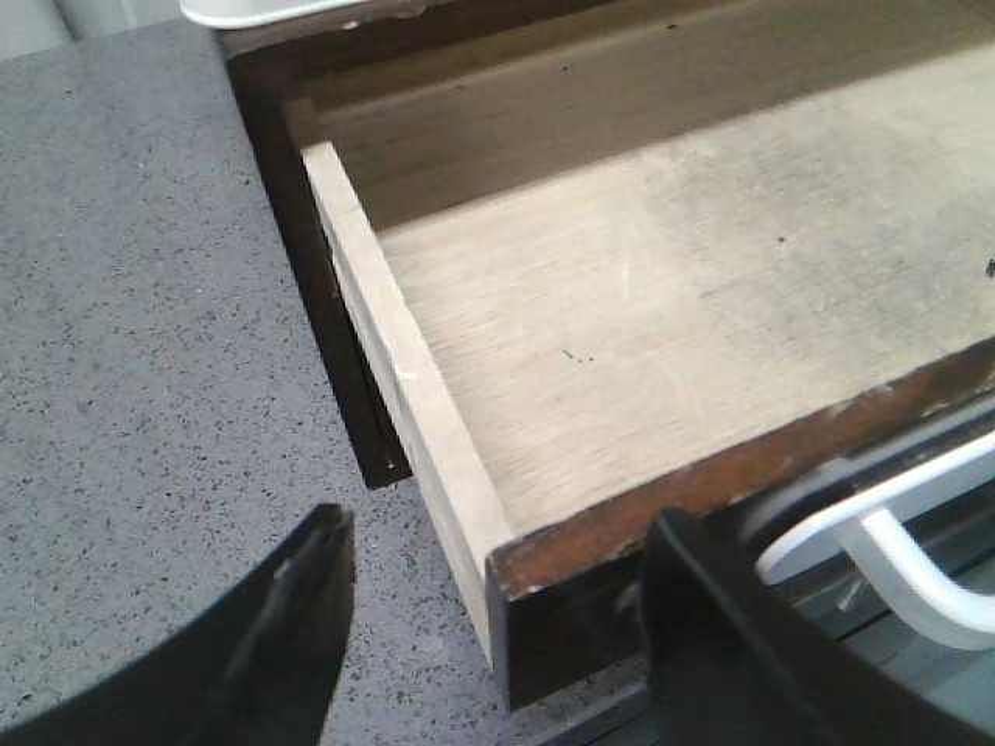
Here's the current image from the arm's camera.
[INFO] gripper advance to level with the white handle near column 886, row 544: 3.1cm.
